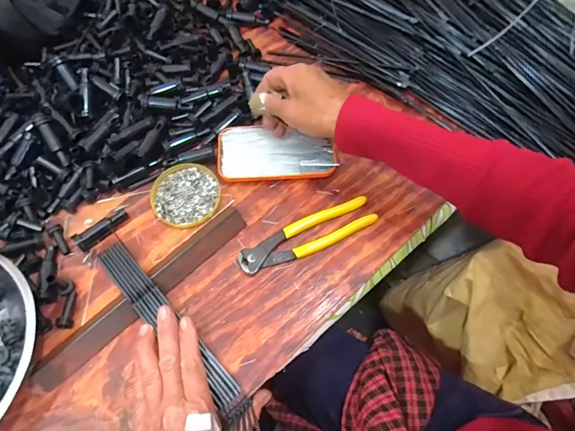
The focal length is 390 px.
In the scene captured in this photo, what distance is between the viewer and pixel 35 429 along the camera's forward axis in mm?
360

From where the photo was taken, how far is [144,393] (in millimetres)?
355

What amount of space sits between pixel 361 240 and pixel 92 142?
34.9cm

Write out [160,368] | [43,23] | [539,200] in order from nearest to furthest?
[539,200]
[160,368]
[43,23]

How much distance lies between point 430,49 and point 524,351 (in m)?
0.546

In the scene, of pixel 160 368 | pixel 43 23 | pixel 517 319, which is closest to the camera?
pixel 160 368

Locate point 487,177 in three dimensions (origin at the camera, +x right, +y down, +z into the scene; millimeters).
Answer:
(175, -34, 354)

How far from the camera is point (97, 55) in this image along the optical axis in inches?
20.62

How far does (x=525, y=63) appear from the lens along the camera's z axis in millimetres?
530

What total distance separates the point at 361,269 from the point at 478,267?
32.3 centimetres

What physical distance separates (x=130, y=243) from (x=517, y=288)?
2.107ft

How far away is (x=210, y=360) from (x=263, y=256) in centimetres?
12.2

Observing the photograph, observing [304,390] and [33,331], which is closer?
[33,331]

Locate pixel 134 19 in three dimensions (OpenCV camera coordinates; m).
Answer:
(-0.231, -0.295, 0.562)

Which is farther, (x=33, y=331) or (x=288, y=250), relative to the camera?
(x=288, y=250)

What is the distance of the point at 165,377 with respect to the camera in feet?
1.175

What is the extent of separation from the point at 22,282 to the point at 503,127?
1.959 feet

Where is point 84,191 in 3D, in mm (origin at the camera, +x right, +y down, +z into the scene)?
(-249, -29, 456)

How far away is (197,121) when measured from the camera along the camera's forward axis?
50.0 centimetres

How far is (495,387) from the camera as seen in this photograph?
2.407 ft

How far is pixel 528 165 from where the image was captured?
33.8 centimetres

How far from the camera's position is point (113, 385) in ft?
1.257

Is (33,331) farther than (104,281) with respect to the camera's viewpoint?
No
